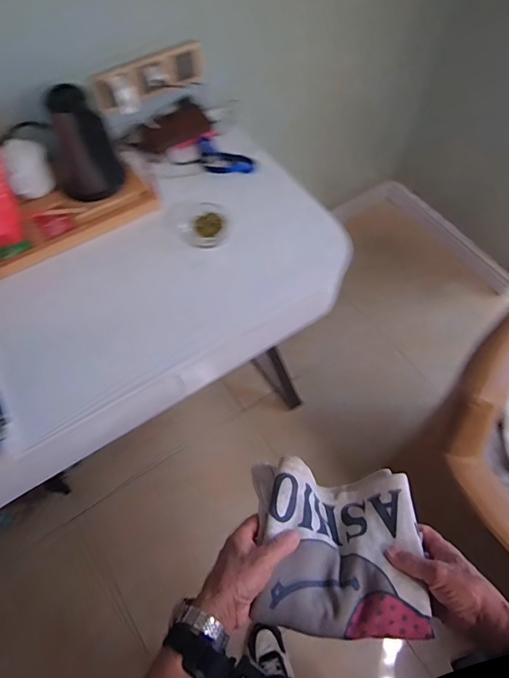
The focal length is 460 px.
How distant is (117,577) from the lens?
1.34m

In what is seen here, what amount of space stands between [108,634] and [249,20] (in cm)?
193.7

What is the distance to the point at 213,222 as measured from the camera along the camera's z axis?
0.97m

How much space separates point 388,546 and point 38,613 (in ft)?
3.85

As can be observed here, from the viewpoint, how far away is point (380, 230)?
173.6 centimetres

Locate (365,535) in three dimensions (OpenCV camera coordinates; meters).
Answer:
(0.143, 0.253, 0.591)

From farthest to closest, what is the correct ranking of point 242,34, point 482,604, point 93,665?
point 242,34 > point 93,665 > point 482,604

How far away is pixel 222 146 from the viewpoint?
1108mm

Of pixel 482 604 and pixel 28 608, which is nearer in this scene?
pixel 482 604

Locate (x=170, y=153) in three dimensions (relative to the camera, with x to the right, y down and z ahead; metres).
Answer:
(-0.202, -0.446, 1.100)

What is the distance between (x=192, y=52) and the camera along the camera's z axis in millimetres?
1057

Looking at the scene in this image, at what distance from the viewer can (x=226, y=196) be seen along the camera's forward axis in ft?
3.33

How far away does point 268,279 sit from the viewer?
1014mm

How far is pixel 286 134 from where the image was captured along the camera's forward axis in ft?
5.94

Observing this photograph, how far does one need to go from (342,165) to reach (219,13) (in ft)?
2.37

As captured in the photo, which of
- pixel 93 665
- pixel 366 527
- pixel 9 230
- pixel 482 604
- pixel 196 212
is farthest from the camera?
pixel 93 665

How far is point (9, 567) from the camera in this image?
132.9 centimetres

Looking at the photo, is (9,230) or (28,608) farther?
(28,608)

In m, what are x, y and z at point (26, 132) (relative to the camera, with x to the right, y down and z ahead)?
(-0.479, -0.434, 0.966)

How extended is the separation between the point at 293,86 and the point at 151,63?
2.728ft

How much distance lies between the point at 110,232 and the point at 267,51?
3.450ft

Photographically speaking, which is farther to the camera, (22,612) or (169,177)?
(22,612)

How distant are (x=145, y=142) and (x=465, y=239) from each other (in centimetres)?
127.9
